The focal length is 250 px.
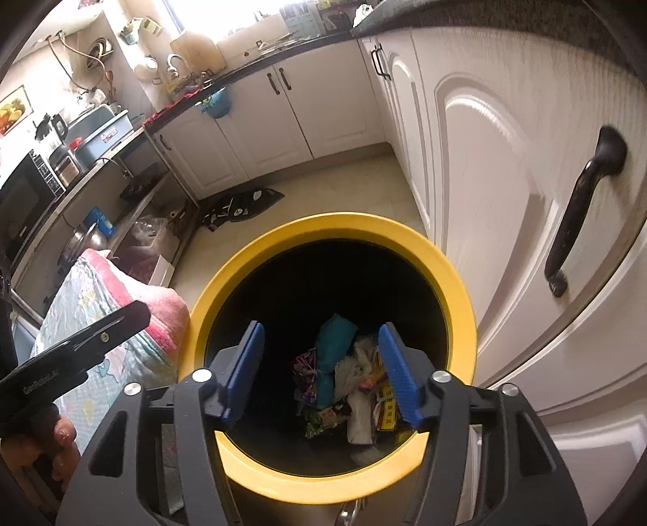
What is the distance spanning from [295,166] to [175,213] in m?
0.762

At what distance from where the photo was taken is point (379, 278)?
0.270 metres

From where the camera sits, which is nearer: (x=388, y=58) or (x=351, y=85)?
(x=388, y=58)

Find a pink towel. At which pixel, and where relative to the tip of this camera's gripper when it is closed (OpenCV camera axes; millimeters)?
(164, 309), offset (-157, 7, 80)

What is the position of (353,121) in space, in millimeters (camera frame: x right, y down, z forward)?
(160, -729, 1095)

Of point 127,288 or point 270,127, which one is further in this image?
point 270,127

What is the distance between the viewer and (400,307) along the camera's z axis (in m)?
0.267

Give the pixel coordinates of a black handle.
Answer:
[582, 211]

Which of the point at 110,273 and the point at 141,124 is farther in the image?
the point at 141,124

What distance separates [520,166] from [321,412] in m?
0.378

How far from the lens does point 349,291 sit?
0.314 m

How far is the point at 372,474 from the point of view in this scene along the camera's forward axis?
0.111m

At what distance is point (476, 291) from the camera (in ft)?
1.058

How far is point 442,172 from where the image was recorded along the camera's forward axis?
15.15 inches

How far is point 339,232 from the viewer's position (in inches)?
10.22

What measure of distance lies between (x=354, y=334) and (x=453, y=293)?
201mm

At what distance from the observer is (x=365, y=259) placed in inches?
10.39

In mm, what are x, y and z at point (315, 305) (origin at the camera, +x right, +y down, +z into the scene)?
(-8, 55, 341)

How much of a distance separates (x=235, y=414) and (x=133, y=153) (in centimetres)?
179.7
